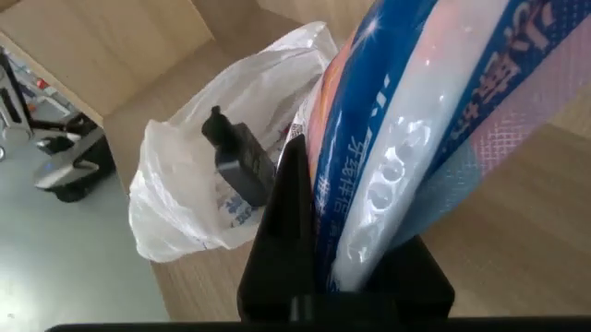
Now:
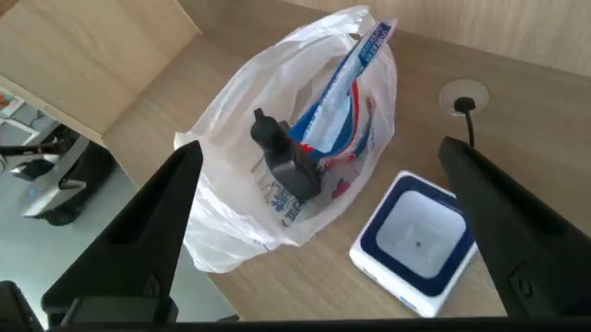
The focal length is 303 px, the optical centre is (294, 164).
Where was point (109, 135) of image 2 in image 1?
[109, 119]
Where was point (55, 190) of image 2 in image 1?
[69, 168]
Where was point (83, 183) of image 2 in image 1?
[96, 166]
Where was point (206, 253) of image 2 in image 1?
[149, 240]
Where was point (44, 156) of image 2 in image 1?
[67, 134]
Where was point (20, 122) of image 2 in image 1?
[58, 102]
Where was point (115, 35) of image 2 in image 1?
[131, 28]
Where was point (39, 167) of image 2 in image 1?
[60, 144]
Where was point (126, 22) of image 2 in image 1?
[143, 18]
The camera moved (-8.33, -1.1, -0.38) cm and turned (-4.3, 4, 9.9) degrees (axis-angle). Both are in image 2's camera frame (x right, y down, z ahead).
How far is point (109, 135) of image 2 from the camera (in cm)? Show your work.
Same point in image 1: (109, 119)
Lens distortion: small
Without the rotation = (109, 119) rotated by (4.3, -4, -9.9) degrees = (69, 129)
Disparity in x = 69 − 109 = -40 px
Pixels from centre = 69 − 294 = -225 px
Depth = (focal length × move right − pixels from centre × move ahead) / disparity = (303 × (-8.33) − (-225) × (-0.38)) / (-40) = (-2523.99 − 85.5) / (-40) = -2609.49 / (-40) = 65.2 cm
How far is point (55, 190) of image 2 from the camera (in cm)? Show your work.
Same point in image 1: (69, 168)
Lens distortion: small
Without the rotation = (69, 168) rotated by (4.3, -4, -9.9) degrees = (38, 188)
Disparity in x = 38 − 55 = -17 px
Pixels from centre = 38 − 294 = -256 px
Depth = (focal length × move right − pixels from centre × move ahead) / disparity = (303 × (-8.33) − (-256) × (-0.38)) / (-17) = (-2523.99 − 97.28) / (-17) = -2621.27 / (-17) = 154.2 cm
